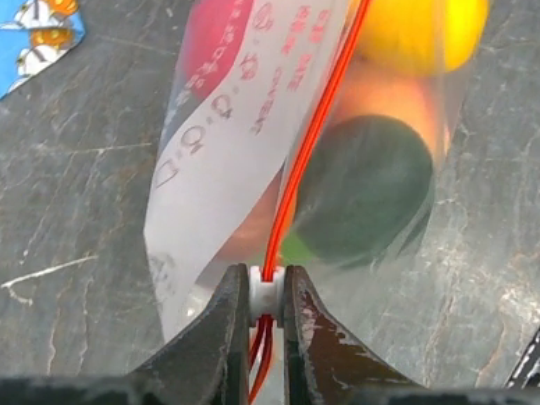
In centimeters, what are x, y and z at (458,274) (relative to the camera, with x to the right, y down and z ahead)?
(13.4, 5.2, 38.5)

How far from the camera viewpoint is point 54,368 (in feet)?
1.22

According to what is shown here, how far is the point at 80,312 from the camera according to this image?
1.238 feet

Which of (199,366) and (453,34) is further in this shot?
(453,34)

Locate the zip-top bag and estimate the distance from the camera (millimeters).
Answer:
[241, 80], 189 millimeters

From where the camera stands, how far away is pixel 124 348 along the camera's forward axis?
37.4 centimetres

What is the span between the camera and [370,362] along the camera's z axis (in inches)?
3.23

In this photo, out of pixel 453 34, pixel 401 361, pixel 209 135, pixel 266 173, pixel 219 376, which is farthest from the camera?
pixel 401 361

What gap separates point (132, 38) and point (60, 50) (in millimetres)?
53

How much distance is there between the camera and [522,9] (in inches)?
16.29

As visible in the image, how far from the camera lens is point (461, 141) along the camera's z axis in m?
0.40

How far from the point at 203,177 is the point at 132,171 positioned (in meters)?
0.23

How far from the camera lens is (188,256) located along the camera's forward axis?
168mm

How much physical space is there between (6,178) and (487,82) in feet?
1.18

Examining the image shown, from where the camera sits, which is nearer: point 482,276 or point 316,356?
point 316,356

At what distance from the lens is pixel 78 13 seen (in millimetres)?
407

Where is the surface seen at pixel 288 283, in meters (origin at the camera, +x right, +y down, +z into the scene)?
(0.004, 0.019, 0.128)

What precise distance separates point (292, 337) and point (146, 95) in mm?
335
